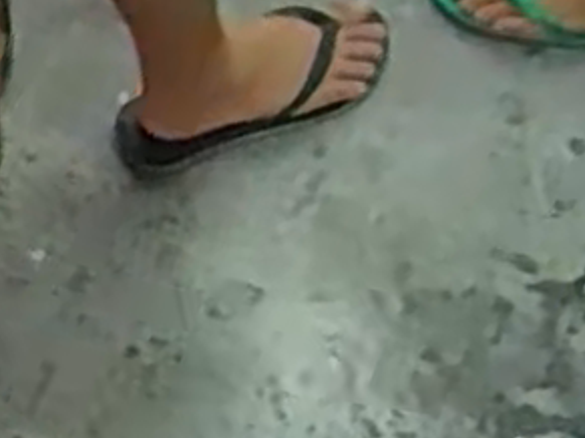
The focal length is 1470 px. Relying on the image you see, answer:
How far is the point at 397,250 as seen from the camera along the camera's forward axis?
52.28 inches

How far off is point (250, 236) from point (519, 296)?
0.804ft

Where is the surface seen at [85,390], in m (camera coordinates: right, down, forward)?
(-0.181, 0.151, 1.290)

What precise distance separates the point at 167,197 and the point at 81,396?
0.201 m

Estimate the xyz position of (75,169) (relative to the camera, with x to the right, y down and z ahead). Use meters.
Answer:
(-0.203, -0.046, 1.369)

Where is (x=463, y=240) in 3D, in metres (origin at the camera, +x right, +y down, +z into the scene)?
(0.152, 0.018, 1.358)

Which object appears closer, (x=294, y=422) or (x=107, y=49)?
(x=294, y=422)

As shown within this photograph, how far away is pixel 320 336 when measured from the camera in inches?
51.39

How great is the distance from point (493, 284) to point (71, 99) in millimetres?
425

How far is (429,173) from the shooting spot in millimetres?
1381

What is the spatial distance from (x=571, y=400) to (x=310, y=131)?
328mm

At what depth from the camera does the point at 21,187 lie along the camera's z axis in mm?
1363

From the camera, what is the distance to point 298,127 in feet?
4.500

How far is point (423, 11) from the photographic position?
1394 mm

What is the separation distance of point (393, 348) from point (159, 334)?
0.203m

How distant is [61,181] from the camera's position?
136.9 cm

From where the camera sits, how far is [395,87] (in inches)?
54.68

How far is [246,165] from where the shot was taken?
1.360 meters

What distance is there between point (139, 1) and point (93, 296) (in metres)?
0.283
